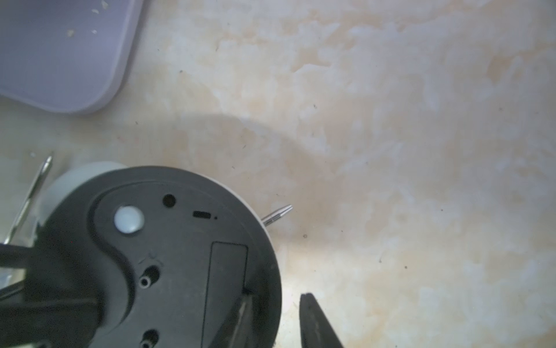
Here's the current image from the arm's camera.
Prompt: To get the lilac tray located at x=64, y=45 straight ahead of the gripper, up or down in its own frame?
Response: up

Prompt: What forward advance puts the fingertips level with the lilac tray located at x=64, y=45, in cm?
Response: 9 centimeters

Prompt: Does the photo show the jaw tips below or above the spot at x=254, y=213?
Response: below

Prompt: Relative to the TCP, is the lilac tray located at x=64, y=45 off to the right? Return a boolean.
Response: false

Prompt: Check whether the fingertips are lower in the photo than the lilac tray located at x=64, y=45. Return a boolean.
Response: true

